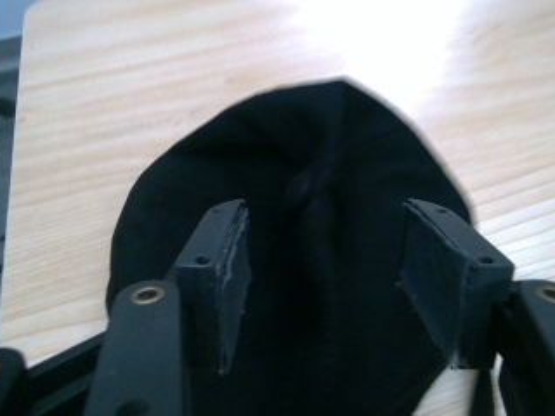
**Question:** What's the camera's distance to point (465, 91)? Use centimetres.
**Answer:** 28.8 cm

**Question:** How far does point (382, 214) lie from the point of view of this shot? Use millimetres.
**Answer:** 226 mm

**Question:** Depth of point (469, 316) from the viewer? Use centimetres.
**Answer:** 7.1 cm

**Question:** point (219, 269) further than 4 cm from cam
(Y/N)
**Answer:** Y

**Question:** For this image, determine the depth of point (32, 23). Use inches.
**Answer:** 13.8 in

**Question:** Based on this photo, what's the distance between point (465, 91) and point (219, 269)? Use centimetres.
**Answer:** 28.5 cm

